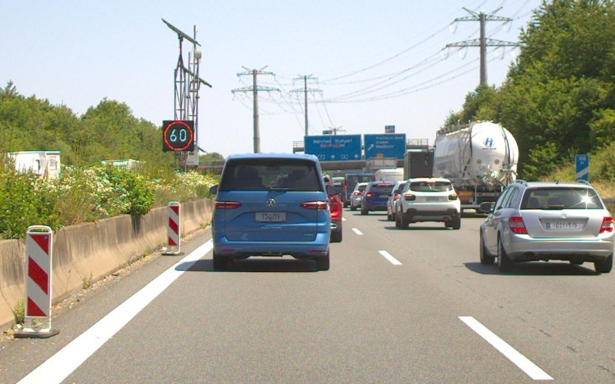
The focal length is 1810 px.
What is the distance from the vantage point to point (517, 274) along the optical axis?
27571mm

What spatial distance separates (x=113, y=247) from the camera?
27.1m

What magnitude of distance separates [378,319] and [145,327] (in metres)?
2.63

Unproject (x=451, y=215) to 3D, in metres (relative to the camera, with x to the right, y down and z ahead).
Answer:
(4.22, 0.68, 53.26)

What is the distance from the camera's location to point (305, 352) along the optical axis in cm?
1560

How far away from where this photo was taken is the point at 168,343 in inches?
638

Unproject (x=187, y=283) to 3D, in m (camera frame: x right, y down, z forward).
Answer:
(-1.69, 1.27, 25.34)

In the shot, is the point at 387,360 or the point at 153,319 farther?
the point at 153,319

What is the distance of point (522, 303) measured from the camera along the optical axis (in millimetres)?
21596

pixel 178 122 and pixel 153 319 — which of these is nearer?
pixel 153 319

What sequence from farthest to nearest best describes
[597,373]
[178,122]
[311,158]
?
[178,122], [311,158], [597,373]

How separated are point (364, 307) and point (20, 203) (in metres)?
4.07

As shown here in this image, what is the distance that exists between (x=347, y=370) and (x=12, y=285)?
4910 mm

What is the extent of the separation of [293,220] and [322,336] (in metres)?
11.2

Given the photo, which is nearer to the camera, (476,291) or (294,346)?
(294,346)

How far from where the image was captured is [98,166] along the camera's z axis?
27460 mm

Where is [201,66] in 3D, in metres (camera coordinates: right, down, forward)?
(-4.14, -4.87, 70.54)

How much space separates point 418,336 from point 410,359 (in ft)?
6.36

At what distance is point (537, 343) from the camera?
1654 centimetres

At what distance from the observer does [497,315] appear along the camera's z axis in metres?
19.7

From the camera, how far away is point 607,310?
2039cm

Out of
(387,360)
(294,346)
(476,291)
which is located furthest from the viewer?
(476,291)

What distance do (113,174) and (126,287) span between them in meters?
8.36
